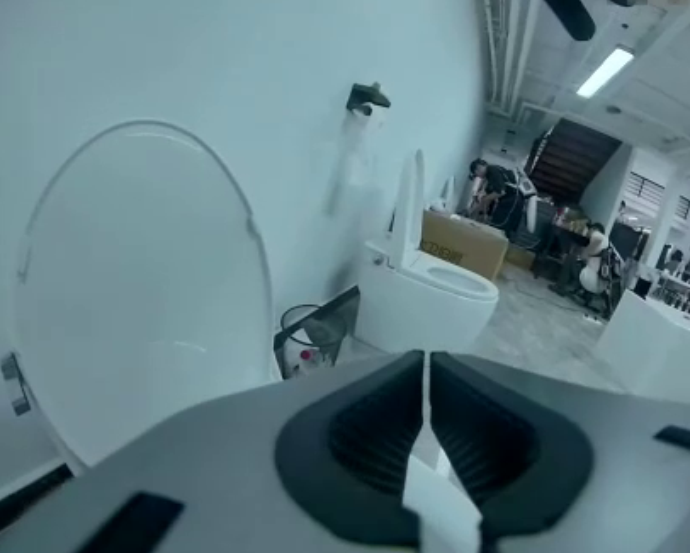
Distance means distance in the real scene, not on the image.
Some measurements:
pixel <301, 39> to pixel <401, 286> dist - 38in
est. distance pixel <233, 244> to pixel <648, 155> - 224in
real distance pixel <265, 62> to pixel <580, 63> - 133in
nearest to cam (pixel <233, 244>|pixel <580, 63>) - Pixel <233, 244>
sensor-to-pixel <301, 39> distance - 21in
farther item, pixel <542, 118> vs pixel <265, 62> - Pixel <542, 118>
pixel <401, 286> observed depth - 44in
